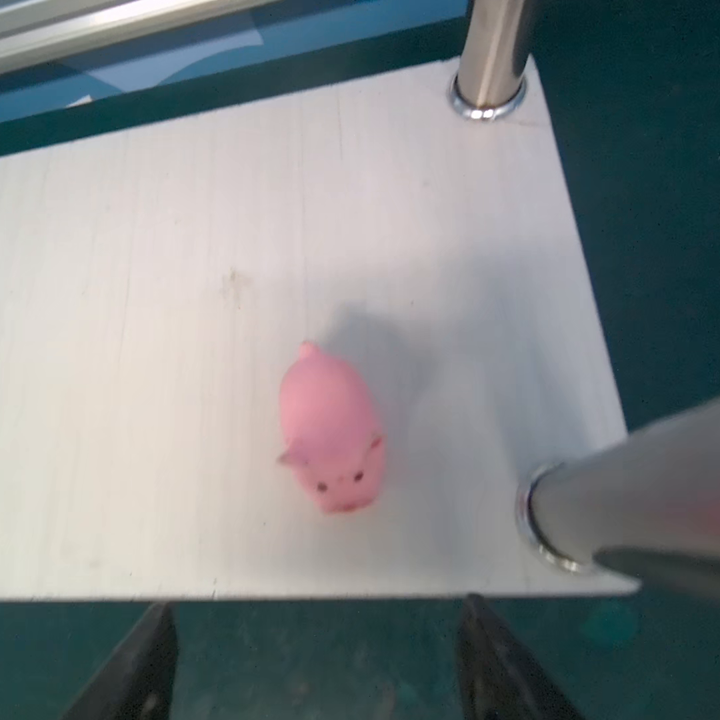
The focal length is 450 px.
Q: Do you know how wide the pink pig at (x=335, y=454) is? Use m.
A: Roughly 0.030 m.
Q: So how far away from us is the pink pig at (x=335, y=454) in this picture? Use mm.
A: Depth: 130 mm.
